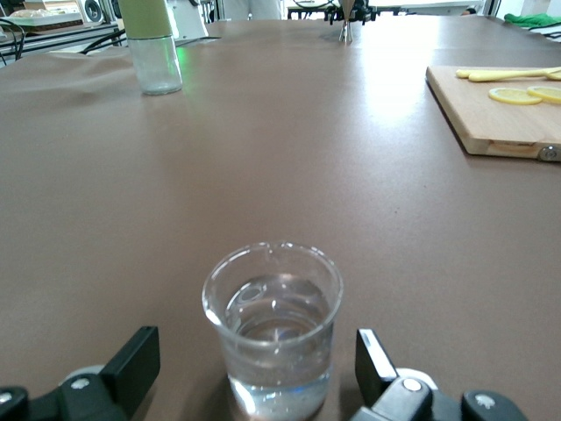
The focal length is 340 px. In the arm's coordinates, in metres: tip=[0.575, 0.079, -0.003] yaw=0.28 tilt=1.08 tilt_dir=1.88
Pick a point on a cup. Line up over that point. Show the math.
Cup: pixel (273, 294)
Spot straight below the gripper: (260, 335)
Error right in the picture ~ 0.008 m
Error up in the picture ~ 0.013 m
Picture right, in the arm's axes = (cos(yaw), sin(yaw)) = (cos(0.28), sin(0.28)) = (0.961, 0.276)
Picture up, in the arm's axes = (-sin(yaw), cos(yaw)) = (-0.276, 0.961)
Move = error right * picture right + error up * picture up = 0.008 * (0.961, 0.276) + 0.013 * (-0.276, 0.961) = (0.004, 0.015) m
Goal = tip + move = (0.575, 0.079) + (0.004, 0.015) = (0.579, 0.094) m
Length of the move = sqrt(0.004**2 + 0.015**2) = 0.016 m
Lined up before moving (within 0.02 m)? 0.016 < 0.02, so yes
